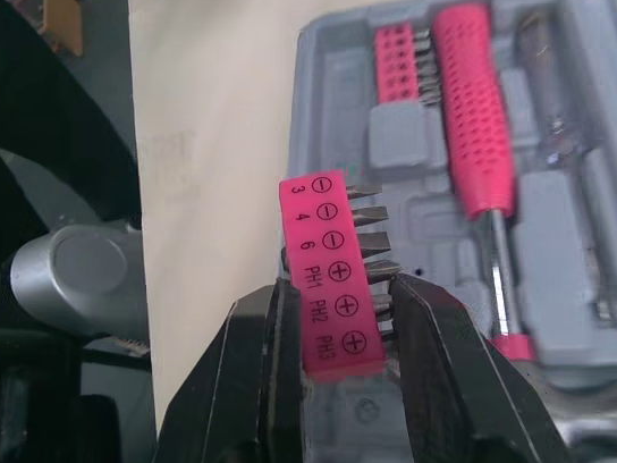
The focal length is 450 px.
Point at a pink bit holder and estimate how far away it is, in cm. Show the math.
Location: (332, 278)
Endpoints: (309, 175), (347, 376)
Apparent size = √((347 − 309)² + (376 − 175)²) = 205 px
Real size ≈ 4.7 cm
Depth = focal length × real size / apparent size = 450 × 4.7 / 205 = 10.3 cm
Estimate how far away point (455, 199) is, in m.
0.166
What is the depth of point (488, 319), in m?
0.141
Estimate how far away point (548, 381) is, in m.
0.129
